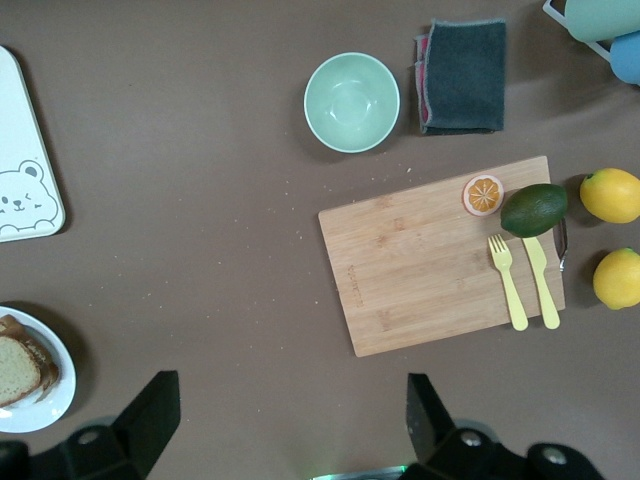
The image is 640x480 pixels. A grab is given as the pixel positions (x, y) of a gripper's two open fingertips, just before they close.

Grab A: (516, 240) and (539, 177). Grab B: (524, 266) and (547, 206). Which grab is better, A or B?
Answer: A

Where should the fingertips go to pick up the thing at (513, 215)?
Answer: [[516, 240], [543, 177]]

